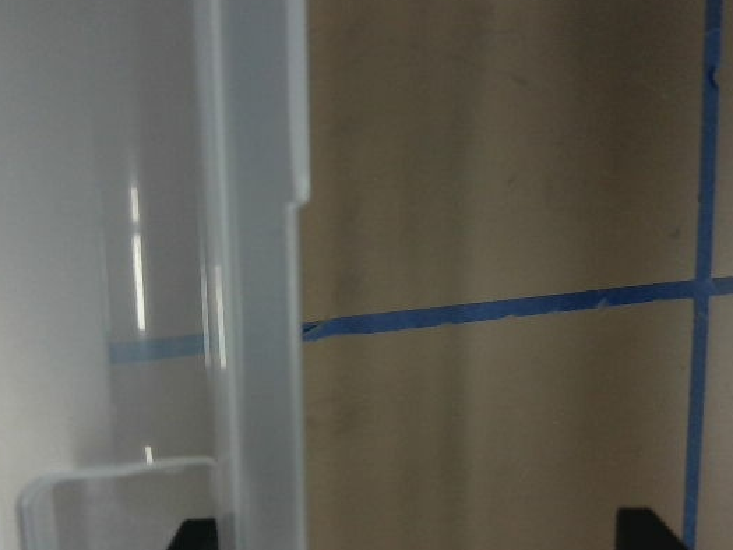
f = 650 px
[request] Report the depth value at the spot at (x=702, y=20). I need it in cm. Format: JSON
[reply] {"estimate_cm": 33.8}
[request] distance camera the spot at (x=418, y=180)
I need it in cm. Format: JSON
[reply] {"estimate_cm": 32.0}
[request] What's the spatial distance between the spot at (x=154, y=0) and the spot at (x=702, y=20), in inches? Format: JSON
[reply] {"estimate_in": 10.7}
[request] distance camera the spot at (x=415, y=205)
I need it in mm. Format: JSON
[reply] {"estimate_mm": 322}
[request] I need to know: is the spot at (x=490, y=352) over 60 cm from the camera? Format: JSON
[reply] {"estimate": false}
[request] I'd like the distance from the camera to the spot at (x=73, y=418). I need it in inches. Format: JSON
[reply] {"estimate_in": 11.5}
